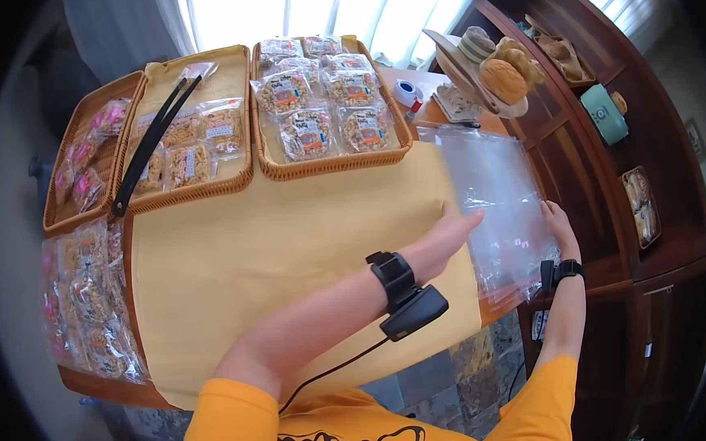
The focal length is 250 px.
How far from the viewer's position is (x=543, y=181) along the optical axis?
46.39 inches

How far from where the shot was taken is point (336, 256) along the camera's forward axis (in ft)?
1.124

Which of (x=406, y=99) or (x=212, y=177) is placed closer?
(x=212, y=177)

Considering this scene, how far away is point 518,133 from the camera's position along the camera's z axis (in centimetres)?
128.1

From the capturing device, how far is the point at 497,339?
1.168 m

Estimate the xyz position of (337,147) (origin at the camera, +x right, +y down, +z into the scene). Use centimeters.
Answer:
(-2.4, -11.5, 37.9)

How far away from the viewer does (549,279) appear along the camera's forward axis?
352 millimetres

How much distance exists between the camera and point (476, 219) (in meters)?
0.290

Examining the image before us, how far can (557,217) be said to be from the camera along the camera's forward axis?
39.1 cm

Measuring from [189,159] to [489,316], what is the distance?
543 mm

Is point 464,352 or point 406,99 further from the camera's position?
point 464,352

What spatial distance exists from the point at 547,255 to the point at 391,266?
0.441m

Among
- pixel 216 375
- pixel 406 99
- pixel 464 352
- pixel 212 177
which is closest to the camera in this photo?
pixel 216 375

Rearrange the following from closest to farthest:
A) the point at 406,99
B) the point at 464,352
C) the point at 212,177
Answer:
the point at 212,177 → the point at 406,99 → the point at 464,352

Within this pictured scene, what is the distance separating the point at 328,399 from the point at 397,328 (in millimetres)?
235

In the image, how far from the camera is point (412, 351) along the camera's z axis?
33.8 centimetres

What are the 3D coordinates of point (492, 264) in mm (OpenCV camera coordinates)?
(248, 79, 391)

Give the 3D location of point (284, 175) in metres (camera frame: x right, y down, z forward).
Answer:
(-0.101, -0.065, 0.350)

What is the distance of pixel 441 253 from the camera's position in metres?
0.267

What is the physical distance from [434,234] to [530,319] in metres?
1.294

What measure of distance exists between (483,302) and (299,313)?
0.312 m

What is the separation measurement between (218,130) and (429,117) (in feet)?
1.410
